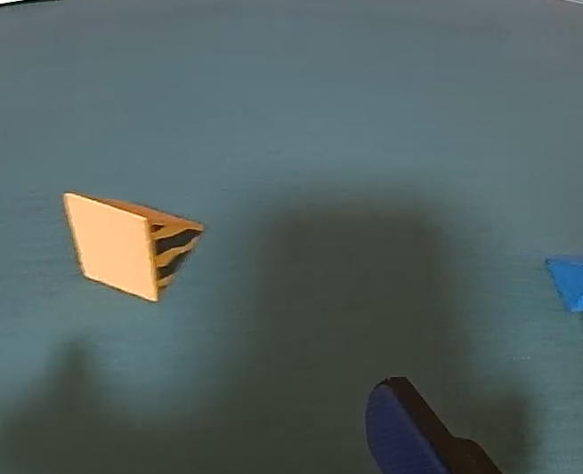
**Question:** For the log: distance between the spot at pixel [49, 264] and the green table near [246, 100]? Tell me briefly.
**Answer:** Estimated: 139 mm.

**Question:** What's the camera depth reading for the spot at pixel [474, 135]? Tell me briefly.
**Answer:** Roughly 278 mm.

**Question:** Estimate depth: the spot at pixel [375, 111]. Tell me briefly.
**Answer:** Maybe 284 mm.

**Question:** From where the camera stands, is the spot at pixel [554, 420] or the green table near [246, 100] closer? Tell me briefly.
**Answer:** The closer one is the spot at pixel [554, 420].

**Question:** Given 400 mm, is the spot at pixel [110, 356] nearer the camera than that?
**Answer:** yes

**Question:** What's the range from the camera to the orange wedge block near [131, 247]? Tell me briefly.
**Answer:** I'd say 165 mm.

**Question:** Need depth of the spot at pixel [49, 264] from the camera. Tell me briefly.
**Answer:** That's 190 mm.

